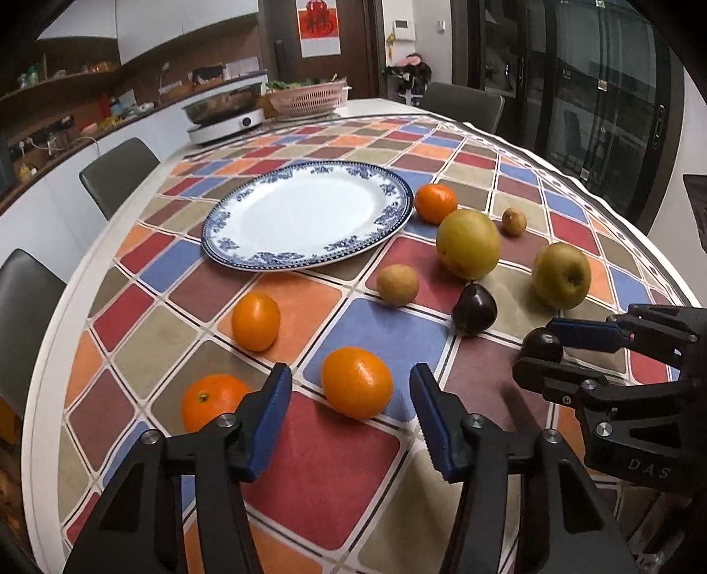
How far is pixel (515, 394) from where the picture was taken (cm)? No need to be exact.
13
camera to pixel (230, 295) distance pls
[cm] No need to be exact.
19
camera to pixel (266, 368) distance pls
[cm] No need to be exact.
15
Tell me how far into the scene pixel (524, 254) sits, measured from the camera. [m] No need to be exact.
0.20
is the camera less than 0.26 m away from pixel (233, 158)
nope
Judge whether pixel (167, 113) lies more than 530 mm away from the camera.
yep
